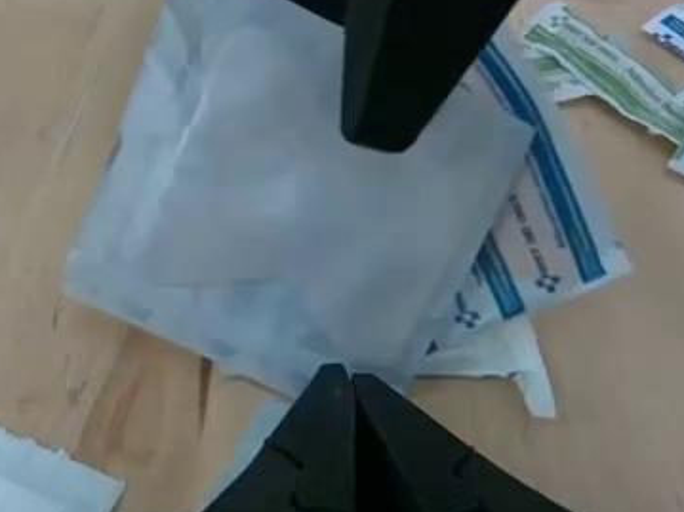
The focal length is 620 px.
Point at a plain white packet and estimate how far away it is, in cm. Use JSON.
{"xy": [277, 244], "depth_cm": 11.1}
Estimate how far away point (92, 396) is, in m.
0.11
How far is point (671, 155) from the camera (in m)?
0.15
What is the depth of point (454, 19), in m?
0.08
